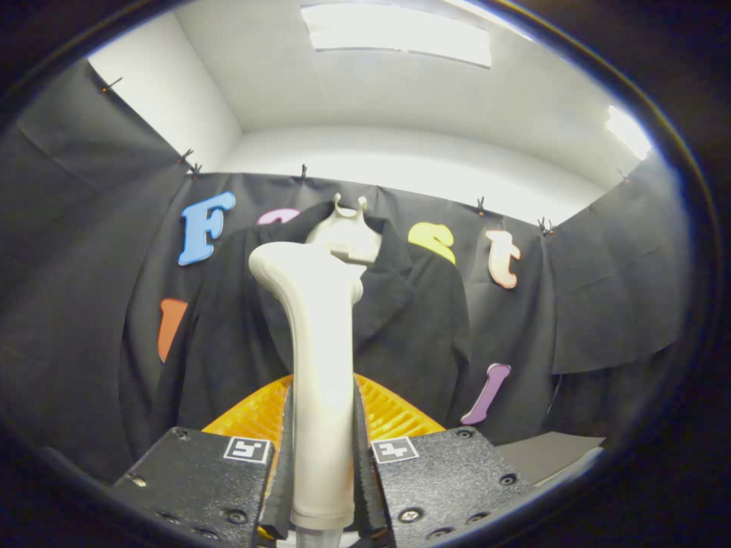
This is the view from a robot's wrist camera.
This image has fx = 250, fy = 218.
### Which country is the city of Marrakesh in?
Marrakesh is in Morocco.

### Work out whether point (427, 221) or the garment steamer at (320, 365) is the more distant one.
Point (427, 221)

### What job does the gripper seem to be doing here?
Steaming a hanging dark garment

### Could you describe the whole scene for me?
A fisheye view shows a gripper with orange ribbed fingers holding a white handheld device that looks like a garment steamer. In front of it, a dark jacket-like garment hangs from a white hanger. Black drapes with colorful letters attached surround the area, beneath white walls and bright ceiling lights.

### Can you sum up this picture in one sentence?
A gripper holds a white handheld device in front of a dark garment on a white hanger, with black curtains and colorful letters behind it.

